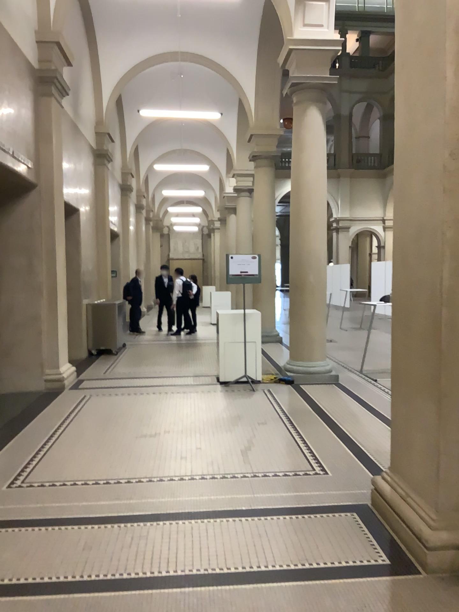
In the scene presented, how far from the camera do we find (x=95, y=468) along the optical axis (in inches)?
157

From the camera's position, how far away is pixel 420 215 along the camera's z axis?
281 cm

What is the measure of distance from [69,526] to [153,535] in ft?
1.81

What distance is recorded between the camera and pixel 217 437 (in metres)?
4.62

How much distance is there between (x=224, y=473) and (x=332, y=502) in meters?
0.87

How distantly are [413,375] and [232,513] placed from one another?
1453mm

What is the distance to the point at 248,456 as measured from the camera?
4.22 meters

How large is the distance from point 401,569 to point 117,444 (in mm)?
2605

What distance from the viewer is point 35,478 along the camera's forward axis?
3.85 meters

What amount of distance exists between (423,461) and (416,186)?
1.51m

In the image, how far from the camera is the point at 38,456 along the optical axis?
422cm

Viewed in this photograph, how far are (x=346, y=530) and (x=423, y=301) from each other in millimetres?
1444

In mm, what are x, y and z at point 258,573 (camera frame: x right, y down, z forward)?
(153, 1411, 2623)

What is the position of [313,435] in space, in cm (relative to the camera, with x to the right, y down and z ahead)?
(77, 124, 464)

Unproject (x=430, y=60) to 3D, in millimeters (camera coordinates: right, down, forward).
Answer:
(1049, -1245, 2652)

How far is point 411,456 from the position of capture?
113 inches

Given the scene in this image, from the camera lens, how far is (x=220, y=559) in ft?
9.04

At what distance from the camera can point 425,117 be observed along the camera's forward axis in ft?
8.91
